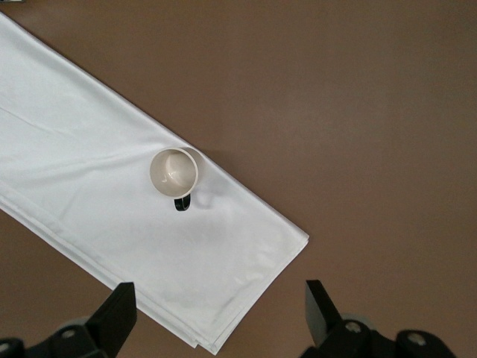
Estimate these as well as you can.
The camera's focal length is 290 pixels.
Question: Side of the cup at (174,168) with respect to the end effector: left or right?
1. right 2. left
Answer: 2

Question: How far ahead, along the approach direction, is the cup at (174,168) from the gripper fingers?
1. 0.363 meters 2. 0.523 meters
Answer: 1

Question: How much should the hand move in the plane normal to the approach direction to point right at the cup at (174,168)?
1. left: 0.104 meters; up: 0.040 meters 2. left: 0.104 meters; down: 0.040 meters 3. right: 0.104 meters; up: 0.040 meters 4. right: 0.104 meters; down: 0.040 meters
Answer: 1

